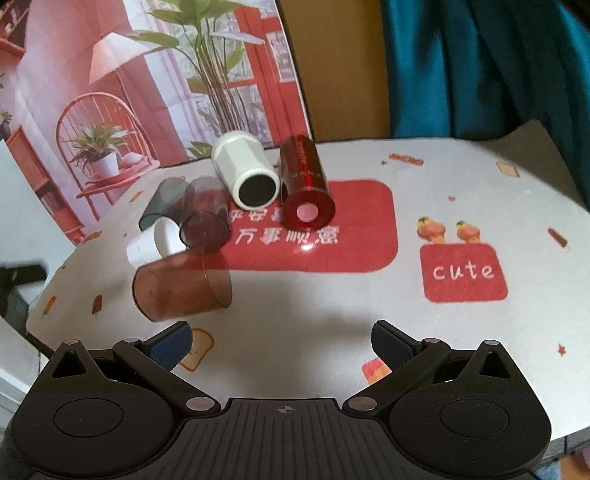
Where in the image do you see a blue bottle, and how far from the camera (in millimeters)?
There isn't a blue bottle in this view.
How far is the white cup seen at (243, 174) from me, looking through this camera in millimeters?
337 mm.
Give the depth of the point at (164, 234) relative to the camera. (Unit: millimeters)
323 mm.
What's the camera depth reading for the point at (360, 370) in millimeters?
201 mm.
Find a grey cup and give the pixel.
(162, 203)
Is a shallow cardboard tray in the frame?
Nope.
